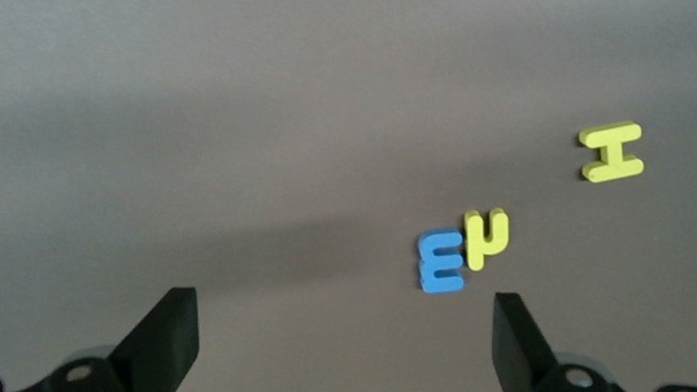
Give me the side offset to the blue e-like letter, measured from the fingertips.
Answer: right: 4.6 cm
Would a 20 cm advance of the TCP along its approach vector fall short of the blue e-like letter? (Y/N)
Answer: N
